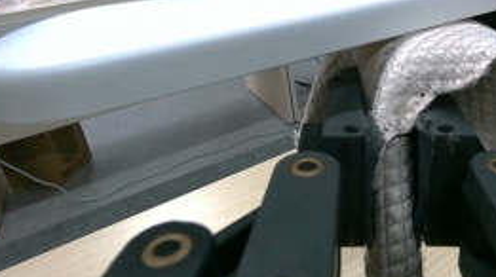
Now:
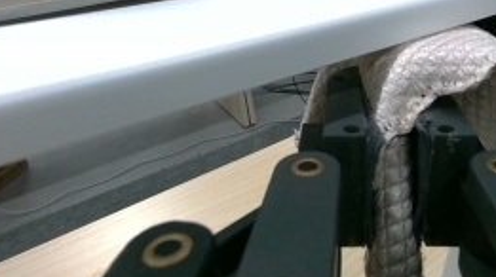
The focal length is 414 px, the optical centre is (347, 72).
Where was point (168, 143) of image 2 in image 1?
[217, 138]
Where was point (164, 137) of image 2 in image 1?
[213, 133]
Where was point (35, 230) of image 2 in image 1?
[101, 216]
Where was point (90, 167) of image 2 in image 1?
[146, 160]
